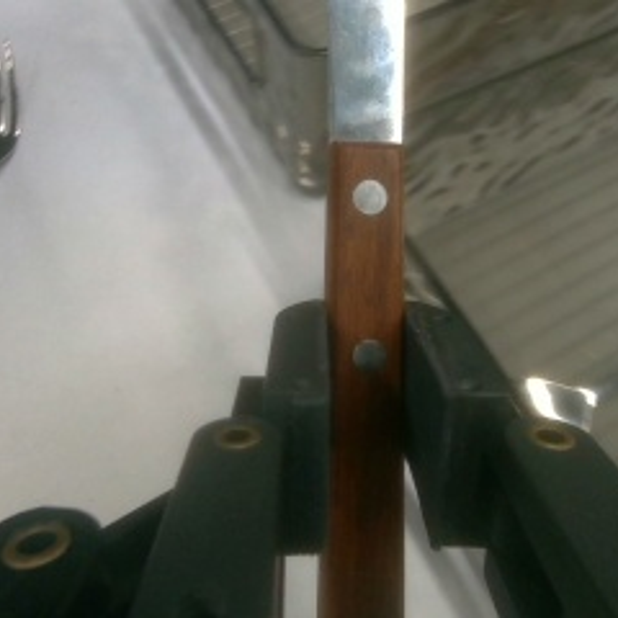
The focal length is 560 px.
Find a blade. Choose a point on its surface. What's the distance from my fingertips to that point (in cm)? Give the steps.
Where the fingertips would meet: at (357, 342), depth ≈ 11.2 cm
Blade: at (354, 47), depth ≈ 9.5 cm
Ahead = object depth − fingertip depth = 9.5 − 11.2 = -1.7 cm
Right of the fingertips ≈ -0.2 cm
Down from the fingertips ≈ -5.1 cm
Straight-line distance = √(ahead² + right² + down²) = √((-1.7)² + (-0.2)² + (-5.1)²) = 5.4 cm
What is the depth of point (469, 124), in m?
0.179
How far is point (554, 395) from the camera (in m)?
0.202
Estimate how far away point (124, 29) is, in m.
0.271
